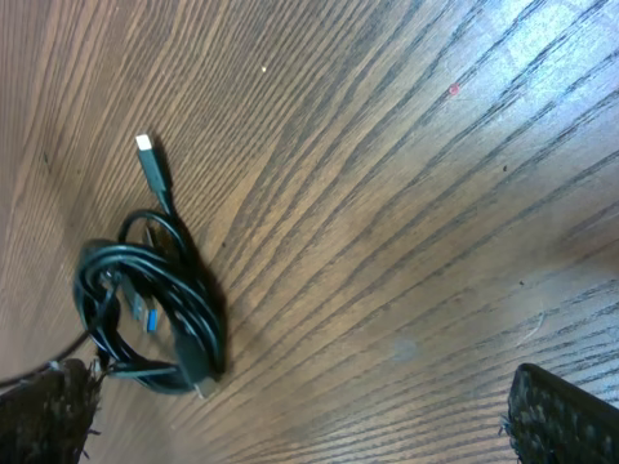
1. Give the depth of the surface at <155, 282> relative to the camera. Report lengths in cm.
22.7 cm
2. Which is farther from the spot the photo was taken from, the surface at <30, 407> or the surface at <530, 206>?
the surface at <530, 206>
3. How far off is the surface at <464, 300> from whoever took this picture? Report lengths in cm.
13.8 cm
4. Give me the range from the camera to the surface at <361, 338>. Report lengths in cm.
17.1 cm
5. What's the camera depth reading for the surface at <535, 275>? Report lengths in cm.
12.2 cm
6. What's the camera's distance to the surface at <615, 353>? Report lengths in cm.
11.5 cm
